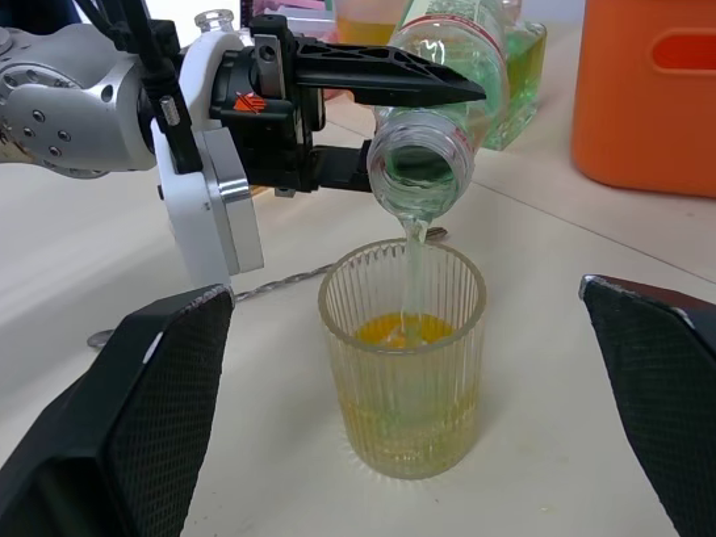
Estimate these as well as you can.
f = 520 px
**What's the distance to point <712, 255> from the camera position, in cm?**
34.2 centimeters

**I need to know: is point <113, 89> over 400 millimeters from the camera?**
no

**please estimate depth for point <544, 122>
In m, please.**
0.502 meters

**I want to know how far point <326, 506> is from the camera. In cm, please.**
24.1 centimeters

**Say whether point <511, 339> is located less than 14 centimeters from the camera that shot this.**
no

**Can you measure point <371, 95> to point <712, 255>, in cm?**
28.2 centimeters

